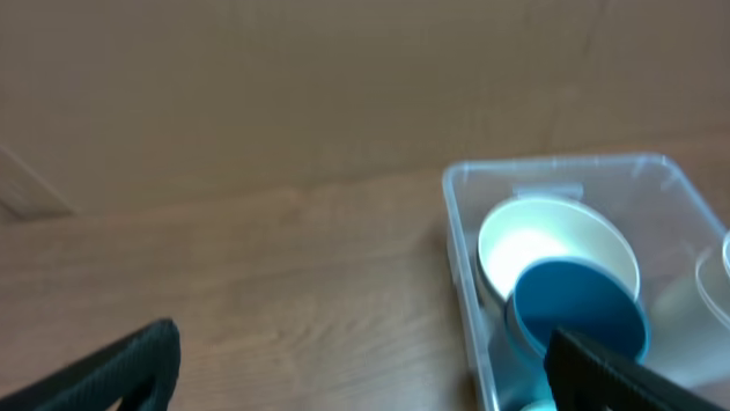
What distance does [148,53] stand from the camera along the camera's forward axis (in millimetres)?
443

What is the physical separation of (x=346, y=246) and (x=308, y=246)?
0.058 meters

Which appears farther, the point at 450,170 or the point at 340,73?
the point at 340,73

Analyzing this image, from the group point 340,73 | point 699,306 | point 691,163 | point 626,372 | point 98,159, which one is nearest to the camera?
point 626,372

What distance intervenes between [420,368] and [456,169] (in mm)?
244

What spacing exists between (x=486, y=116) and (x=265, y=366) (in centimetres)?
47.4

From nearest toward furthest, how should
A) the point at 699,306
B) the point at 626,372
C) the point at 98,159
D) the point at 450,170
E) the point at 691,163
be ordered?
the point at 626,372 < the point at 699,306 < the point at 450,170 < the point at 98,159 < the point at 691,163

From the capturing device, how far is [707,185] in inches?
23.31

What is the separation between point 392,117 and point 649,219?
360mm

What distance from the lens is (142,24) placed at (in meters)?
0.417

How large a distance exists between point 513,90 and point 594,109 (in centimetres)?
15.8

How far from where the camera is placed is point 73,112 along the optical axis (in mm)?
489

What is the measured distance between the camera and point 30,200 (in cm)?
59.9

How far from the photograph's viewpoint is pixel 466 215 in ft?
1.650

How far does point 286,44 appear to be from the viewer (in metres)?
0.455

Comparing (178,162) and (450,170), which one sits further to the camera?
(178,162)

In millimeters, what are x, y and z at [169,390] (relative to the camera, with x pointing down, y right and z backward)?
(45, -48, -92)

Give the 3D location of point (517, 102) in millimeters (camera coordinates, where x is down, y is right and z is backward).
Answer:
(-157, 233, -569)

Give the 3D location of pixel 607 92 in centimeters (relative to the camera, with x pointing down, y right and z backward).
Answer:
(-17.5, 37.5, -57.3)

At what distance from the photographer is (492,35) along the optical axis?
0.479 m

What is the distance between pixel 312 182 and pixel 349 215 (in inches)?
3.85

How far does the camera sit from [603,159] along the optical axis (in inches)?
17.87

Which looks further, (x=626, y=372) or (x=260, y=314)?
(x=260, y=314)
